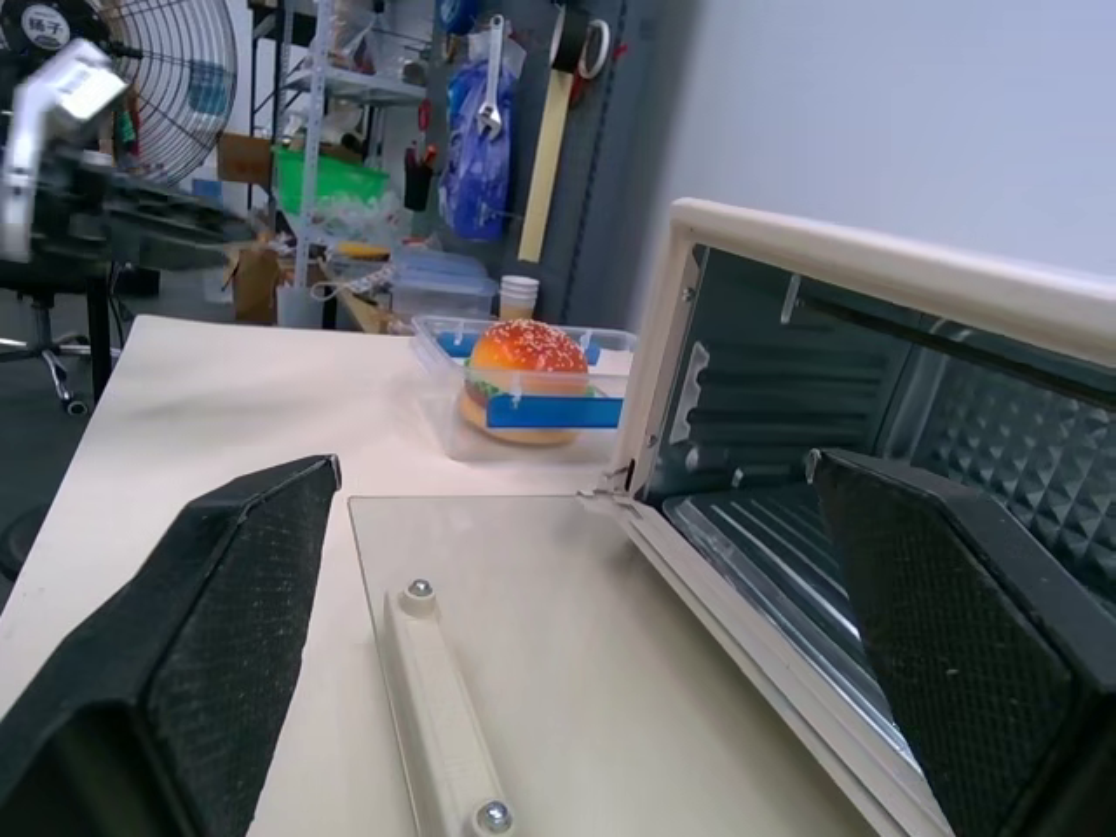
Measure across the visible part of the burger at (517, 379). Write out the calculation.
Physical size: about 7.8 cm
Endpoints: (468, 369), (580, 394)
Size in pixels = sqrt((580 - 468)^2 + (394 - 369)^2) = 115 px
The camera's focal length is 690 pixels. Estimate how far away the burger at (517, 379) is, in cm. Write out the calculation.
Depth = focal length * physical size / size in pixels = 690 * 7.8 / 115 = 46.8 cm
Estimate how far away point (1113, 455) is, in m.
0.344
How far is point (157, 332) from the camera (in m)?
0.598
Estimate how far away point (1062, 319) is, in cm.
18.9
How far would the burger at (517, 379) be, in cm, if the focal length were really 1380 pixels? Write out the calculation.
Depth = focal length * physical size / size in pixels = 1380 * 7.8 / 115 = 93.6 cm
